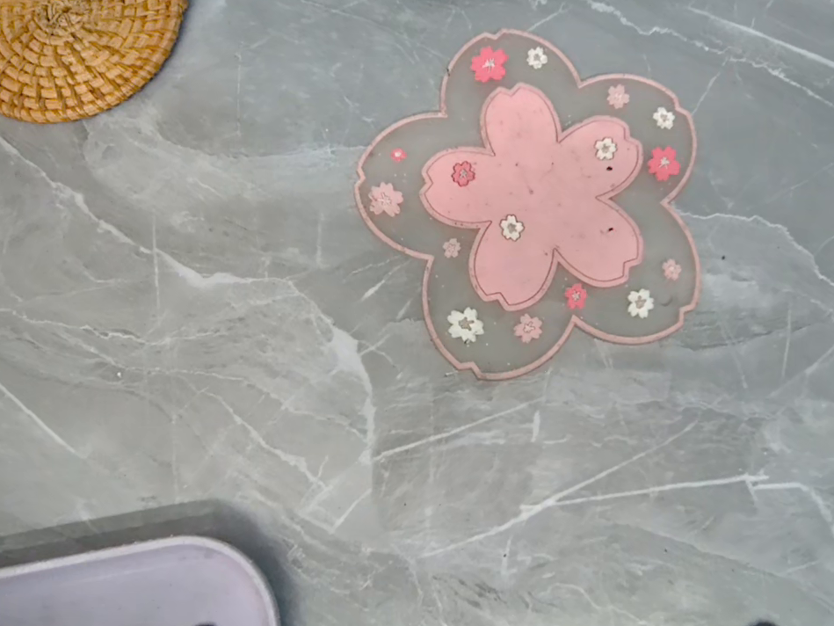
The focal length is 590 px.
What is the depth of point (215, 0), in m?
0.28
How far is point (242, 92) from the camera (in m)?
0.27
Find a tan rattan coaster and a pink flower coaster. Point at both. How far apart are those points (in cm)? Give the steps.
Tan rattan coaster: pixel (65, 1), depth ≈ 27.5 cm
Pink flower coaster: pixel (522, 188), depth ≈ 26.3 cm
Difference across the image ≈ 22.7 cm
Depth difference = 27.5 − 26.3 = 1.2 cm
Distance = √(difference across the image² + depth difference²) = √(22.7² + 1.2²) = 22.7 cm
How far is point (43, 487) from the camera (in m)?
0.23
